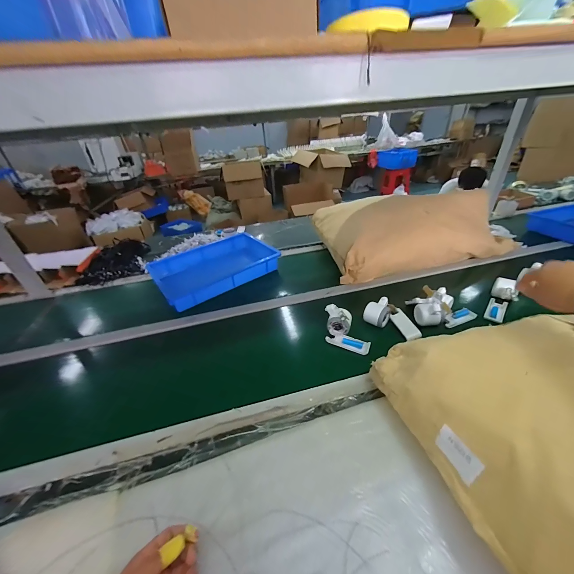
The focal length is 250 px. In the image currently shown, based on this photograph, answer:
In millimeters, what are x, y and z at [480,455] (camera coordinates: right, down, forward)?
(245, 214, 317)

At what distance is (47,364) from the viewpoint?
27.63 inches

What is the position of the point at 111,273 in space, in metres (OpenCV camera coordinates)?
(-0.708, -0.056, 1.010)

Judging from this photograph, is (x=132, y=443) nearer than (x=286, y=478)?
No

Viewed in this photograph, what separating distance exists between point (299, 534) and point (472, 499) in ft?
0.79

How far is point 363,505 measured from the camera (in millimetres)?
372

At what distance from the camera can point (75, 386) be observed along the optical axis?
2.373 ft

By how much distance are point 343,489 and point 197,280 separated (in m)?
0.82

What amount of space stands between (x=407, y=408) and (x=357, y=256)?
1.610ft

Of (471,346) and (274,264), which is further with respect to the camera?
(274,264)

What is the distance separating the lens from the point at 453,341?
0.42m

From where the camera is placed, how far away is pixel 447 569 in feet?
0.99

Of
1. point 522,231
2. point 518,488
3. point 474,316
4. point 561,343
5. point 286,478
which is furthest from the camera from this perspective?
point 522,231

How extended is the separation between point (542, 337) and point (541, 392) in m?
0.11

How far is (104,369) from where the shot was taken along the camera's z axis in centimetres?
74.8

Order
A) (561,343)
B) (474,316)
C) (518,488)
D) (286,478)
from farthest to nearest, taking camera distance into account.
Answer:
(474,316) > (286,478) > (561,343) > (518,488)

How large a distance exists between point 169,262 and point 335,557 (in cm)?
95.0

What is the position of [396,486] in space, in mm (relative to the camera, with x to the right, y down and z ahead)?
(162, 297, 372)

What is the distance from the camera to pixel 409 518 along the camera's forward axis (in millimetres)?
345

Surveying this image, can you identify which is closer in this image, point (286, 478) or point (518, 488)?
point (518, 488)

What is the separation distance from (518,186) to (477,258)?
104.0cm

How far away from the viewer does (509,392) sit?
326 millimetres

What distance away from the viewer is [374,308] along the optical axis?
0.67m
